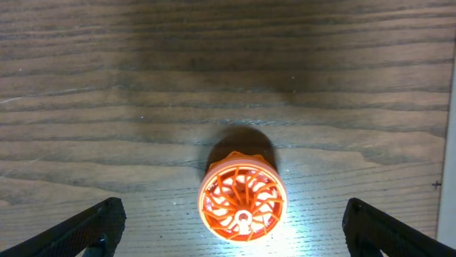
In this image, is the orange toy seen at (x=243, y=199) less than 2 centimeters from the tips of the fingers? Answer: No
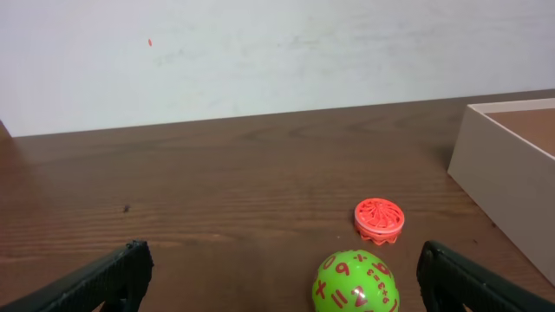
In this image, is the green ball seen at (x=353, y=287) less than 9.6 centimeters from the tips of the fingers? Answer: No
